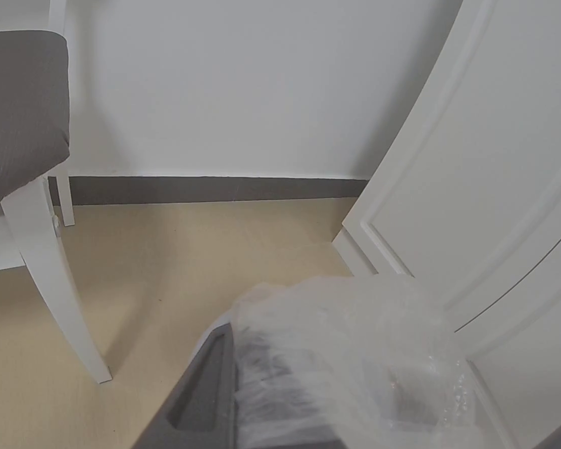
Q: Are the camera and pixel (363, 198) separated by more than 930 mm?
A) Yes
B) No
A: B
Q: From where this photo was taken, how far away is pixel (230, 47)?
A) 298 mm
B) 458 mm
C) 194 mm
D) 126 mm
A: B
Q: the depth at pixel (170, 264)?
A) 557 mm
B) 1093 mm
C) 284 mm
A: A
Q: Hey, which is nearer the camera, pixel (416, 1) or pixel (317, 188)?
A) pixel (416, 1)
B) pixel (317, 188)
A: A
Q: From the camera, how far is pixel (388, 98)?
A) 209 mm
B) 399 mm
C) 761 mm
A: C
Q: What distance separates pixel (421, 69) from the camera?
A) 1409 mm
B) 727 mm
C) 375 mm
A: B
